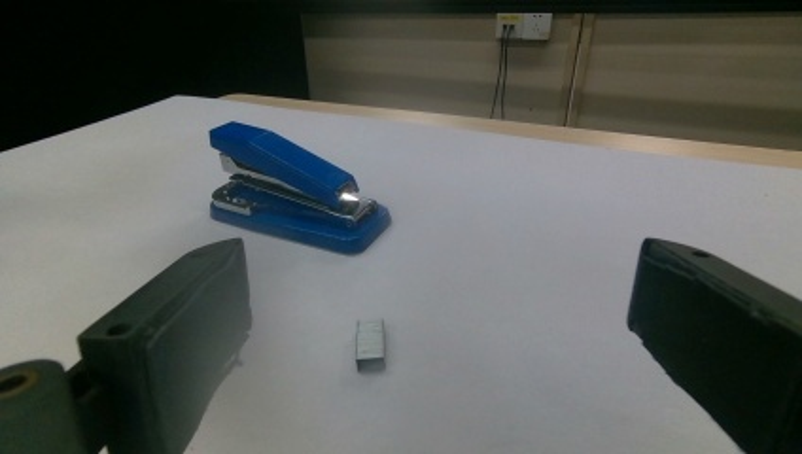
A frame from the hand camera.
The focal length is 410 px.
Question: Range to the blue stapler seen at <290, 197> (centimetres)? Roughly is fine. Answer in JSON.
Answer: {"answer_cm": 28}

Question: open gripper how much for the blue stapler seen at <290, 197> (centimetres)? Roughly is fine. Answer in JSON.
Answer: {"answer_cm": 6}

